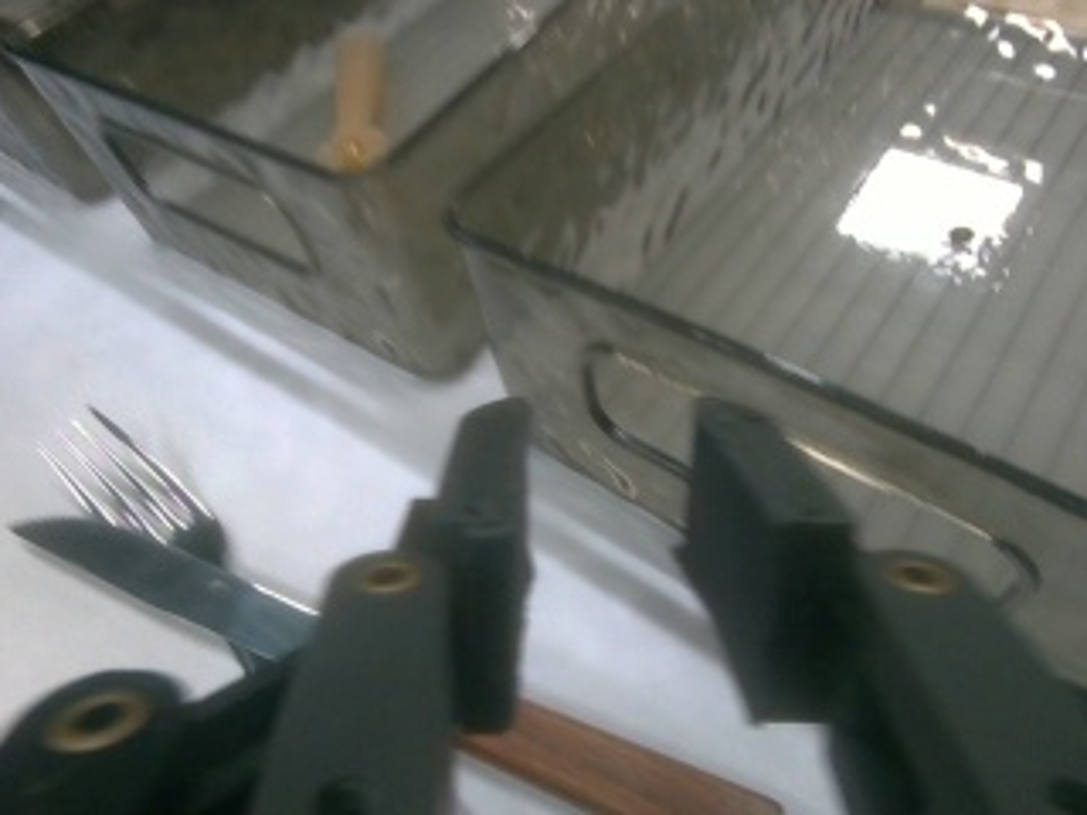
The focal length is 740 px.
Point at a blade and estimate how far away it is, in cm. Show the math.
Position in the image: (154, 572)
Endpoints: (150, 605), (173, 553)
Apparent size = sqrt((173 - 150)^2 + (605 - 553)^2) = 57 px
Actual size ≈ 1.4 cm
Depth = focal length * actual size / apparent size = 740 * 1.4 / 57 = 18.2 cm
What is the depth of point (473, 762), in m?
0.158
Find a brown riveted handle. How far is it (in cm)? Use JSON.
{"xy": [585, 765], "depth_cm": 14.5}
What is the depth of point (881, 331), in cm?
20.9
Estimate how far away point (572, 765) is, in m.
0.145
